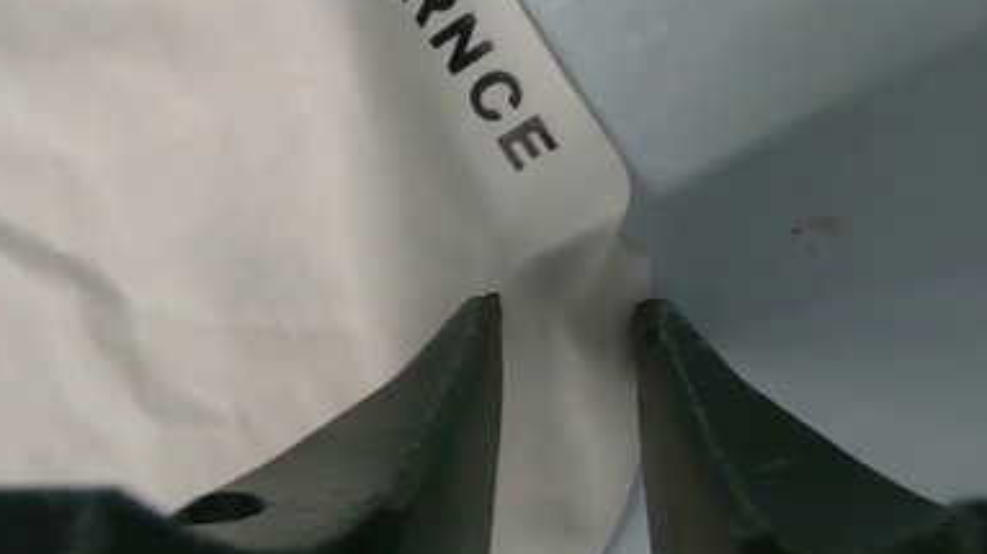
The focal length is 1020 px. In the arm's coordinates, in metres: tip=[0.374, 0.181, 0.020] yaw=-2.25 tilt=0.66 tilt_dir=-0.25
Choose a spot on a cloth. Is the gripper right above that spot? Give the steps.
Cloth: pixel (155, 104)
Going straight down, the gripper lands at: (580, 281)
Gap right in the image ≈ -0.077 m
Gap up in the image ≈ 0.024 m
Image right, in the arm's axes = (cos(yaw), sin(yaw)) = (cos(-2.25), sin(-2.25)) = (-0.628, -0.778)
Image up, in the arm's axes = (-sin(yaw), cos(yaw)) = (0.778, -0.628)
Move = gap right × image right + gap up × image up = -0.077 × (-0.628, -0.778) + 0.024 × (0.778, -0.628) = (0.067, 0.045) m
Goal = tip + move = (0.374, 0.181) + (0.067, 0.045) = (0.441, 0.226) m
Length of the move = √(0.067² + 0.045²) = 0.081 m
Lined up (within 0.02 m)? 0.081 ≥ 0.02, so no
